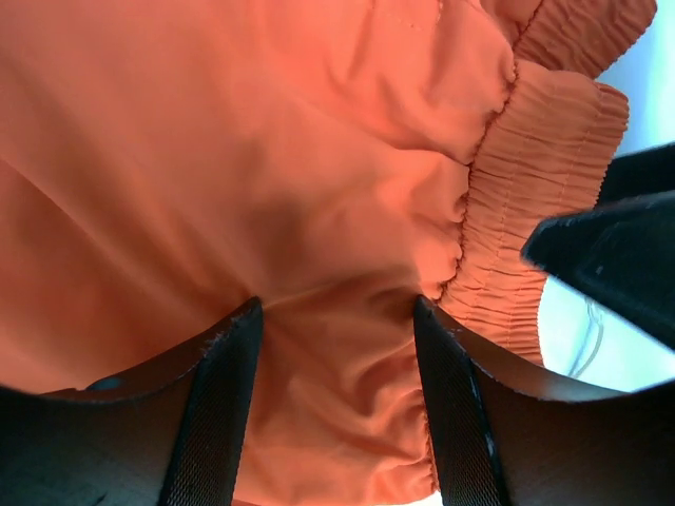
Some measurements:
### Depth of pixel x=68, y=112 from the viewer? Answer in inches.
Pixel x=68, y=112 sits about 4.1 inches away.

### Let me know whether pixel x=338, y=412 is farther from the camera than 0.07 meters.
Yes.

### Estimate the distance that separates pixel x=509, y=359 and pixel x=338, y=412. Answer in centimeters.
Around 7.6 centimeters.

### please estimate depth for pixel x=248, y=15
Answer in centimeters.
The depth is 10.7 centimeters.

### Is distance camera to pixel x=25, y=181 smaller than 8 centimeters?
No.

